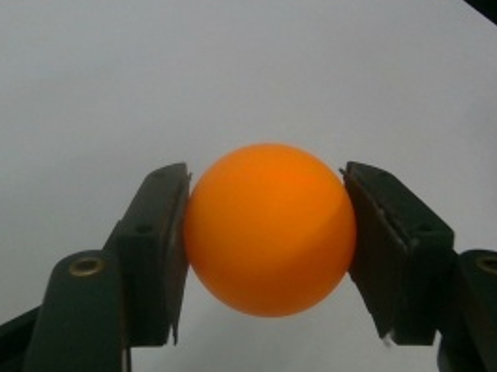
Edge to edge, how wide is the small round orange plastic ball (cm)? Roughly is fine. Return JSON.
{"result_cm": 3}
